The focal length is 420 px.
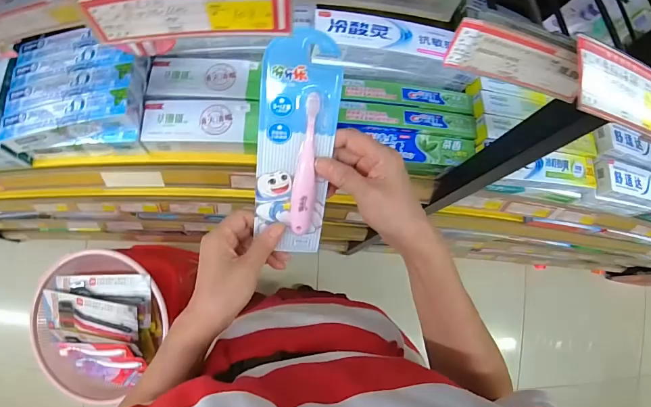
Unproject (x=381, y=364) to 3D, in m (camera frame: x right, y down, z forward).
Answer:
(0.046, 0.123, 0.304)

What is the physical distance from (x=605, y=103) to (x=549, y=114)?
0.565 ft

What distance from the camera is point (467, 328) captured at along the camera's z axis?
356mm

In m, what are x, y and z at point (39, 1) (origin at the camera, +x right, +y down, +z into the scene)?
(-0.134, -0.111, 0.154)

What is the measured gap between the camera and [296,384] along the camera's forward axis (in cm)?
27.9

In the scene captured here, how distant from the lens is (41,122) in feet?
1.387

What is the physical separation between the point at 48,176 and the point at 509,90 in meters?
0.680

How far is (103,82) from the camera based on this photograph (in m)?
0.444

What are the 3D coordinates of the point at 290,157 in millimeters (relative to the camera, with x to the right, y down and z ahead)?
(-30, -40, 363)

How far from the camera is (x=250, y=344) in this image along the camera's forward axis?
1.263 ft

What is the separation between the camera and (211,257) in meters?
0.365

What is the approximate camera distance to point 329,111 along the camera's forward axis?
0.343m

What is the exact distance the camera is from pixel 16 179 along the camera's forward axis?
52.3 cm

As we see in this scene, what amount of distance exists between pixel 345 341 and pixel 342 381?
0.116 meters

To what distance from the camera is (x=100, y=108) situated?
435 millimetres
